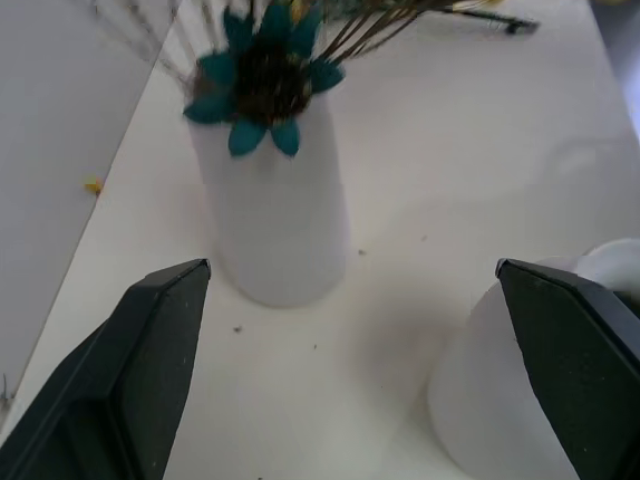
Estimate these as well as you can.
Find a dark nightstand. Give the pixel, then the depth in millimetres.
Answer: I can't answer that: there isn't a dark nightstand in the photo.
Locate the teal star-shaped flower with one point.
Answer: [264, 76]
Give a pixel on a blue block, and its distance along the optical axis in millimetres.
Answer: I can't answer that: there isn't a blue block in the photo.
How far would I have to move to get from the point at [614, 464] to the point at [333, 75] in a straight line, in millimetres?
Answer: approx 139 mm
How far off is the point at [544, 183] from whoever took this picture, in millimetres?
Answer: Maybe 313 mm.
